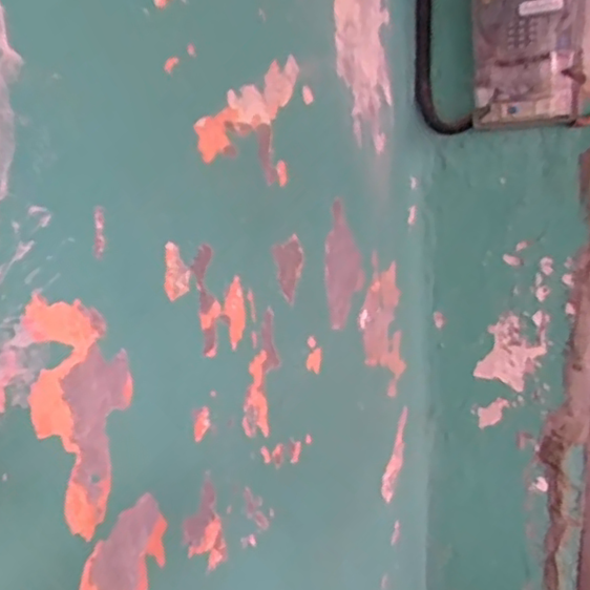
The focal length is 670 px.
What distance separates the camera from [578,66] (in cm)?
89.5

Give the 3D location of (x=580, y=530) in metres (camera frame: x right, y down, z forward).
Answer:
(0.461, 0.382, 1.077)

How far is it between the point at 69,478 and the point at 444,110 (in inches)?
30.05

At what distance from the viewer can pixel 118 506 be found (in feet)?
1.67

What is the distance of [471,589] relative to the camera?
118.8cm

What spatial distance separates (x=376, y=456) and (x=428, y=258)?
12.58 inches

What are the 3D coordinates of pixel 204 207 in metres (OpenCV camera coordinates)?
(-0.079, -0.075, 0.586)

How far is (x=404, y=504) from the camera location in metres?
1.20

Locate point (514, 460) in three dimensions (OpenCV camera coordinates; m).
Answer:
(0.360, 0.272, 1.095)

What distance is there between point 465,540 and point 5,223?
1023mm

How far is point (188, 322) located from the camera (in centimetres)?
57.9

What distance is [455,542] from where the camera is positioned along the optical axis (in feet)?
3.88

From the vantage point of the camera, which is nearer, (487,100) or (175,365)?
(175,365)

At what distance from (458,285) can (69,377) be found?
0.74 metres

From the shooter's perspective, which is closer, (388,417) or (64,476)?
(64,476)

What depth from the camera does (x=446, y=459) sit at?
3.770 feet

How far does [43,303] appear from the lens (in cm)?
43.3

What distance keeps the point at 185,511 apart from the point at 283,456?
17.7 cm

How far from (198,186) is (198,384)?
0.17 metres

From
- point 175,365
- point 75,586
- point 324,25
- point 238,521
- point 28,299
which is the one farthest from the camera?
point 324,25

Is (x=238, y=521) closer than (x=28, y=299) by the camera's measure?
No

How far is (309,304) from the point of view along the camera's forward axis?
2.539ft

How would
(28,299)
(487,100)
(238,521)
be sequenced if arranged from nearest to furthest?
1. (28,299)
2. (238,521)
3. (487,100)
